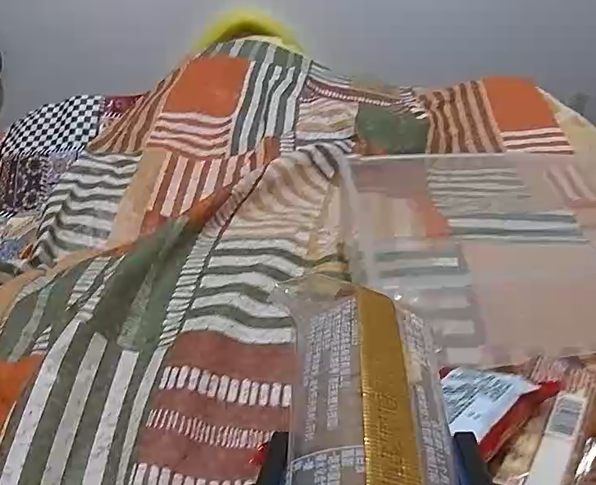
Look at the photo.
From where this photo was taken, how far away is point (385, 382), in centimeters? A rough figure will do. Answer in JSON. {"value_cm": 10}
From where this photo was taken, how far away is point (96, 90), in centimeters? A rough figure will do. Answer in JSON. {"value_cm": 157}
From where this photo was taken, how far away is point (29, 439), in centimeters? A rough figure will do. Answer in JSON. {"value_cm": 24}
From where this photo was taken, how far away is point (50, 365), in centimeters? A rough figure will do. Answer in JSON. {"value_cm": 28}
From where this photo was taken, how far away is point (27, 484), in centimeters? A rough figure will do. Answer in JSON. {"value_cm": 22}
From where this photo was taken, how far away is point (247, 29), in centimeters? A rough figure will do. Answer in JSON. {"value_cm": 153}
